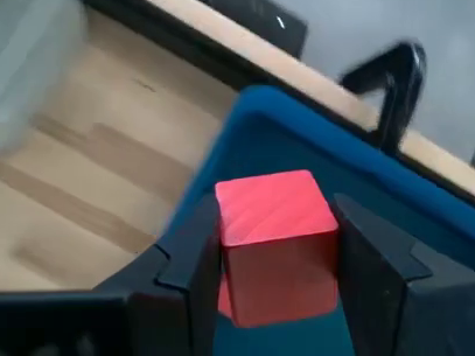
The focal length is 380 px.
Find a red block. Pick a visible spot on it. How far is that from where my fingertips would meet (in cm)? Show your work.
Where the fingertips would meet: at (275, 211), depth: about 10.9 cm
Red block: at (279, 223), depth: about 9.3 cm
Forward = object depth - fingertip depth = 9.3 - 10.9 = -1.6 cm
Right of the fingertips: about -0.1 cm
Down from the fingertips: about 0.0 cm
Distance = sqrt(forward^2 + right^2 + down^2) = sqrt((-1.6)^2 + (-0.1)^2 + 0.0^2) = 1.6 cm
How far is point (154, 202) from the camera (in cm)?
28.0
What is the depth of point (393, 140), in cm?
26.3
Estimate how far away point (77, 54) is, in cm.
27.6
